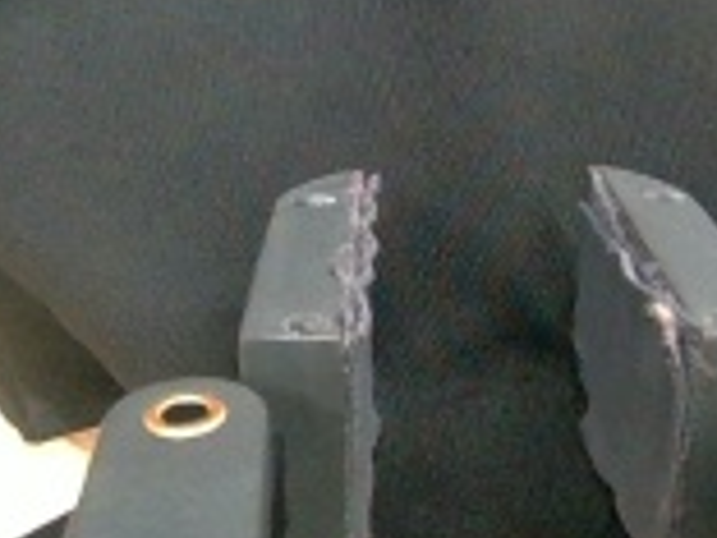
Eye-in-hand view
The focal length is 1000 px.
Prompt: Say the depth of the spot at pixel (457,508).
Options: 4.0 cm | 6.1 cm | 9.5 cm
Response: 9.5 cm

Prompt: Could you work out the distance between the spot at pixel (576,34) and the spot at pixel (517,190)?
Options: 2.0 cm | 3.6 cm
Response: 2.0 cm

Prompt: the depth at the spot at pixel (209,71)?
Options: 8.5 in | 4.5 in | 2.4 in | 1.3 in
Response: 4.5 in

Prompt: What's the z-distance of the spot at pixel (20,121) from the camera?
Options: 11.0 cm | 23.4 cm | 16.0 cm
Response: 11.0 cm

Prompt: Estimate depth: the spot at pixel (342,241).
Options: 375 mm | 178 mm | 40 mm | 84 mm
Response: 84 mm

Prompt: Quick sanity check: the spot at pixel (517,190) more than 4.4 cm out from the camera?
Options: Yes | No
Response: Yes

